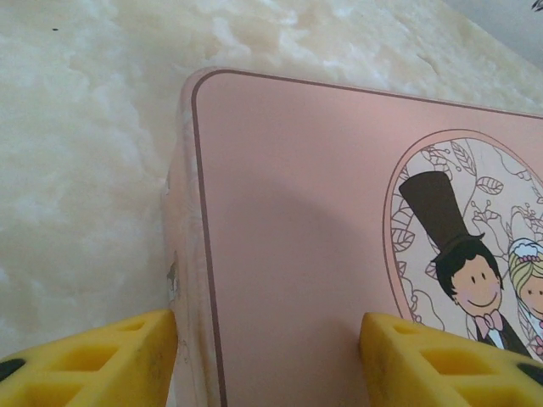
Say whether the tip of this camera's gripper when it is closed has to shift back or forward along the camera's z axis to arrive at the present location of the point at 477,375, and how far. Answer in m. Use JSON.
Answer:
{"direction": "back", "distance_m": 0.032}

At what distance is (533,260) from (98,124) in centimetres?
21.2

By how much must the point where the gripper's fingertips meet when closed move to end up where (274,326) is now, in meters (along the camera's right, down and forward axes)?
(0.001, -0.002, -0.004)

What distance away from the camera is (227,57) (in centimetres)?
22.4

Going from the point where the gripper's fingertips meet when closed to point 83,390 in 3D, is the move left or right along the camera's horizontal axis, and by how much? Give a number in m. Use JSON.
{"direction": "left", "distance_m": 0.032}

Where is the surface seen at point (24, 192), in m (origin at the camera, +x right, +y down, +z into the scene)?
(-0.111, -0.006, 0.151)

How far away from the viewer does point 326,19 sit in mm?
278

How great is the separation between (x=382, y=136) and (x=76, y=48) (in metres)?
0.17

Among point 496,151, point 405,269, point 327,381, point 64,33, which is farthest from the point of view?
point 64,33

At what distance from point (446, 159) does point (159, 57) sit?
0.17 m

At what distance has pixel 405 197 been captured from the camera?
0.405 feet

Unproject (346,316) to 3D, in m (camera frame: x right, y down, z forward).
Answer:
(0.024, 0.033, 0.098)

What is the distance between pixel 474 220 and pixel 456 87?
0.24 metres

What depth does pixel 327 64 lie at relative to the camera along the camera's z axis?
0.26m

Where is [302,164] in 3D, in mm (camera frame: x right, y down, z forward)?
(12, -14, 113)

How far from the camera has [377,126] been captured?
0.433ft

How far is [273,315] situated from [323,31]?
0.25 m

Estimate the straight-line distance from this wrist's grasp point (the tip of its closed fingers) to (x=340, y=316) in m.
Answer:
0.02

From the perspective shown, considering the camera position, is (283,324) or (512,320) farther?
(512,320)

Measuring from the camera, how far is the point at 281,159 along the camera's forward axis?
0.365 feet

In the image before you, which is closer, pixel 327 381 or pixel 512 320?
pixel 327 381

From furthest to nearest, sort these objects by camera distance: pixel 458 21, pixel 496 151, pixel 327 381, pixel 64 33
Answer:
pixel 458 21 → pixel 64 33 → pixel 496 151 → pixel 327 381

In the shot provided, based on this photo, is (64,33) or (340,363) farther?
(64,33)

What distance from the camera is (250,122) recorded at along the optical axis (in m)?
0.11

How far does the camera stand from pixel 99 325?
145 millimetres

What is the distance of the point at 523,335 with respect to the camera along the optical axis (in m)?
0.12

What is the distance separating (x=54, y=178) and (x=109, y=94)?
0.06m
